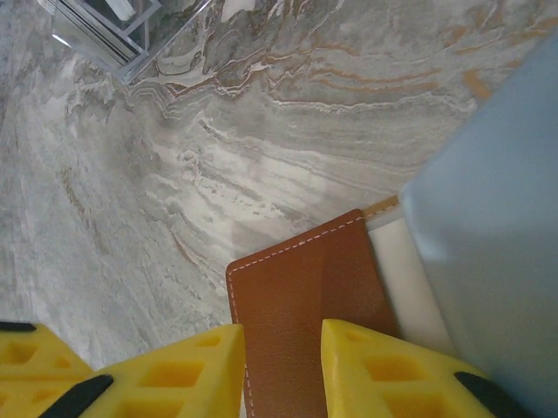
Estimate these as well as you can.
**Where does the brown leather wallet seen at (316, 276) sit laterally compared with the fingertips? No need to be exact.**
1 cm right.

**How far does the camera sit from the brown leather wallet seen at (316, 276)? No need to be exact.**
11 cm.

